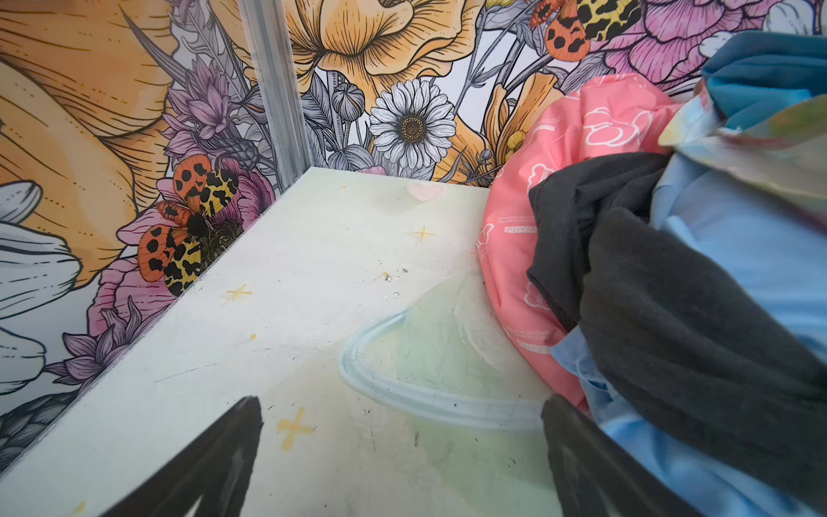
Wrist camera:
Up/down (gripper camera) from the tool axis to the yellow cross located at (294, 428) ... Down.
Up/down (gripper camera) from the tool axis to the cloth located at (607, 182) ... Up.
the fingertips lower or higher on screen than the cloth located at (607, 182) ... Lower.
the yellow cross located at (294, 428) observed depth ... 188 mm.
